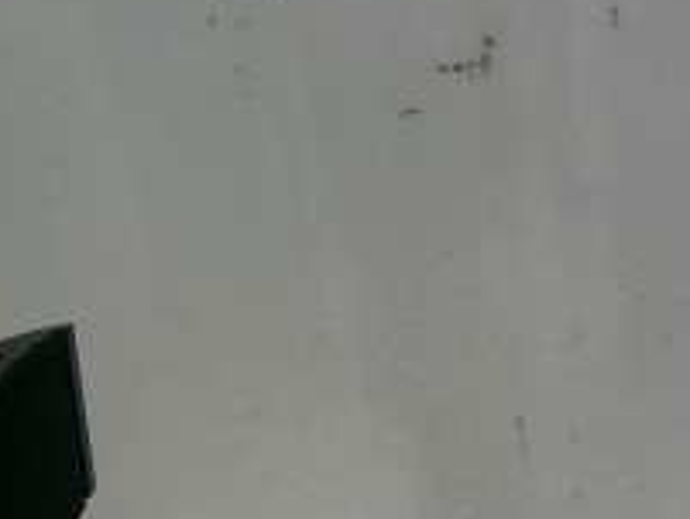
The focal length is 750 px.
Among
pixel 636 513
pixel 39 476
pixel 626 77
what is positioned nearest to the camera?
pixel 39 476

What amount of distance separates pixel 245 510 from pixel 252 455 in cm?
1.7

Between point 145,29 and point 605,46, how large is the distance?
109mm

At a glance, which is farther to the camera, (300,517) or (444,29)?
(300,517)

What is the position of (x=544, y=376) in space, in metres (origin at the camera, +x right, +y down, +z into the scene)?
(0.052, 0.030, 0.191)

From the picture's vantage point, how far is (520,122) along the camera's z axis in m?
0.180

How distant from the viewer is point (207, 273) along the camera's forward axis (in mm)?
192

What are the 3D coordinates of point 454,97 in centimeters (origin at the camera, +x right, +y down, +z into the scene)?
(2.6, -3.8, 18.0)

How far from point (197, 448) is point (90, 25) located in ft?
0.363

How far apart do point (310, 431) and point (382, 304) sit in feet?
0.132

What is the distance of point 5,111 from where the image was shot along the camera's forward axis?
188 millimetres

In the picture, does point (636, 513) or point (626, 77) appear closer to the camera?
point (626, 77)

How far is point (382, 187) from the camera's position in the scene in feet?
0.608

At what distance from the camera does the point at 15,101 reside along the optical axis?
187 millimetres

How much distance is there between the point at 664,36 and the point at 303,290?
10.5 cm

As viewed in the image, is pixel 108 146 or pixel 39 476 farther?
pixel 108 146

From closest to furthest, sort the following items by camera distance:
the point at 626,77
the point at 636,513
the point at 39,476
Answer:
1. the point at 39,476
2. the point at 626,77
3. the point at 636,513

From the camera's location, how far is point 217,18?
0.180 metres

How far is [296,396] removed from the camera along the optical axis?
0.197 m

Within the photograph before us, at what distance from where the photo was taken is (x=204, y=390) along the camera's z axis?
198mm

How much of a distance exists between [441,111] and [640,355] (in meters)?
0.080

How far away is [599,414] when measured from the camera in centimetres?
19.2

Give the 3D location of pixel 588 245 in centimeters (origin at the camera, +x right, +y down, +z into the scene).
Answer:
(6.0, -0.3, 18.5)
